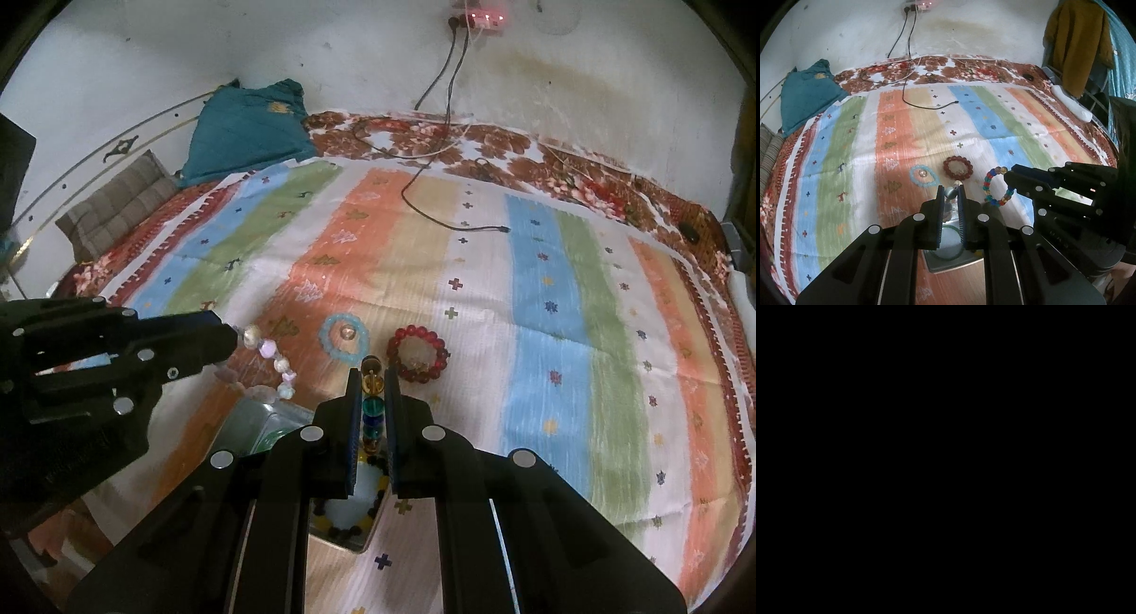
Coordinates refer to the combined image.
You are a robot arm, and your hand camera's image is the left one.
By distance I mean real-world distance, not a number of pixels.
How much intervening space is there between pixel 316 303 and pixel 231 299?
0.408ft

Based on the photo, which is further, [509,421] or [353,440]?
[509,421]

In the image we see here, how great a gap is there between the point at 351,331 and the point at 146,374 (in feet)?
0.884

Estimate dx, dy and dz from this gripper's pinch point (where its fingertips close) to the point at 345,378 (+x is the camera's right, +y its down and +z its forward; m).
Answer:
(-0.035, 0.036, 0.169)

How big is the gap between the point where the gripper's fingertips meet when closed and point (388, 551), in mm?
173

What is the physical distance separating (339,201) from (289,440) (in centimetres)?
51.9

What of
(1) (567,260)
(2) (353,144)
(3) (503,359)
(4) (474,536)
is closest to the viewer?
(4) (474,536)

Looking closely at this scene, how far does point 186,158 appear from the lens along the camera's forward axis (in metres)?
0.756

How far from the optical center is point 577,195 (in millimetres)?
589

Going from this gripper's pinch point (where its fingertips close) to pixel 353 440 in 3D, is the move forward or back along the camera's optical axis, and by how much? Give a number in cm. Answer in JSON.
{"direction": "back", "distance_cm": 5.0}

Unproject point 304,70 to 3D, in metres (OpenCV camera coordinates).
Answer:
(-0.269, -0.884, 0.783)

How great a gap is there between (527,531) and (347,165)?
72.3 centimetres

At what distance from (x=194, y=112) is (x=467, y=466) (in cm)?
123.1

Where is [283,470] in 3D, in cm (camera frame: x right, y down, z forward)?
(-2.3, 4.0, 6.1)

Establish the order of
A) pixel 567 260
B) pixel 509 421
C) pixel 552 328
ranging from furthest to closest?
pixel 567 260, pixel 552 328, pixel 509 421

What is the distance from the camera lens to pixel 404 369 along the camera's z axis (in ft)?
1.001

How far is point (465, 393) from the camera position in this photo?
11.09 inches

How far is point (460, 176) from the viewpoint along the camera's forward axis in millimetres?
619

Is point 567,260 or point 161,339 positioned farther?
point 567,260

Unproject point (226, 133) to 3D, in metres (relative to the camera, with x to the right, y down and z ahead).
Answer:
(-0.449, -0.524, 0.669)

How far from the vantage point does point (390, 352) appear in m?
0.320

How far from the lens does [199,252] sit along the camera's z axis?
44.9cm

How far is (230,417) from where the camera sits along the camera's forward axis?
0.201 m

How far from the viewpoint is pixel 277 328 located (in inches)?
13.23

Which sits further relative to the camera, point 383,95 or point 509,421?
point 383,95

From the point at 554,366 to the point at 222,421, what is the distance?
37.1 cm

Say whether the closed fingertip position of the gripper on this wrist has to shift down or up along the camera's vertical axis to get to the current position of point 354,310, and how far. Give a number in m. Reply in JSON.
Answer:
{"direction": "up", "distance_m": 0.035}
